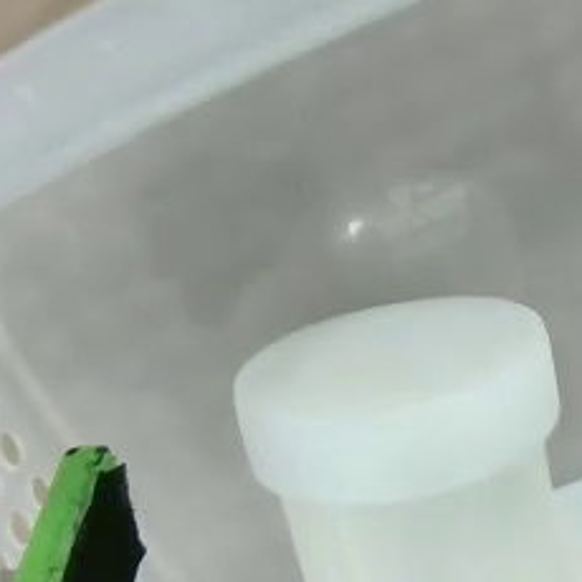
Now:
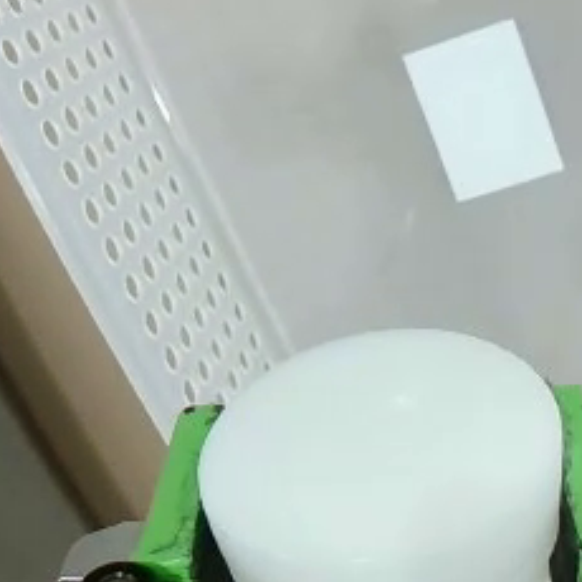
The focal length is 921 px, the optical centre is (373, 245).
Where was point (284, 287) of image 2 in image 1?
out of view
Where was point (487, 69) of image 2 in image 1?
out of view
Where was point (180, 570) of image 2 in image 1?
on the gripper
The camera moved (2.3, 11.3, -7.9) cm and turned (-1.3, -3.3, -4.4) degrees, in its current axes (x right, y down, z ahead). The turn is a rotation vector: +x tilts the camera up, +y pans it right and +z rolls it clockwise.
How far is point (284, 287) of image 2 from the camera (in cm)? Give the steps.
Match in image 1: out of view, so can't triangulate
Depth by eye ≈ 30.9 cm
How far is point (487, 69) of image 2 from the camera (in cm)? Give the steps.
Match in image 1: out of view, so can't triangulate
Depth by eye ≈ 27.3 cm
